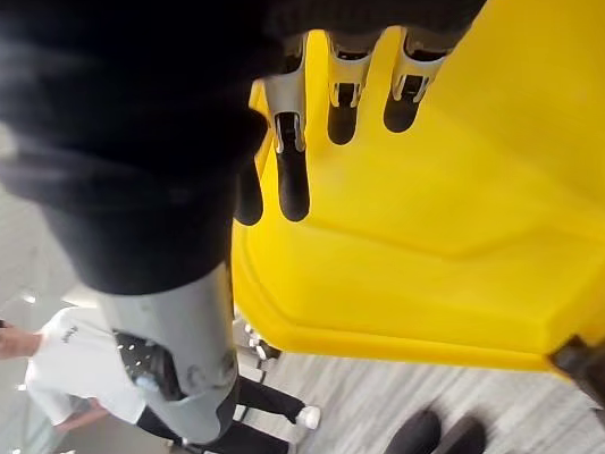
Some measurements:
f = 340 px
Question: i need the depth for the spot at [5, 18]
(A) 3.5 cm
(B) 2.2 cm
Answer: (A)

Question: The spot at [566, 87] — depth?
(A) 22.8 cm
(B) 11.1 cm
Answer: (A)

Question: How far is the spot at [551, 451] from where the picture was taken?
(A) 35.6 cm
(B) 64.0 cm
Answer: (B)

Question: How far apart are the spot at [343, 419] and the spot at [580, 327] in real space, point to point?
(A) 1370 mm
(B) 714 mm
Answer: (A)

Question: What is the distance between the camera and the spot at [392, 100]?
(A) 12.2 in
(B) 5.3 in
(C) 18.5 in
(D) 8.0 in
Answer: (B)

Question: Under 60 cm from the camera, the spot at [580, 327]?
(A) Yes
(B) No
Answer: (A)

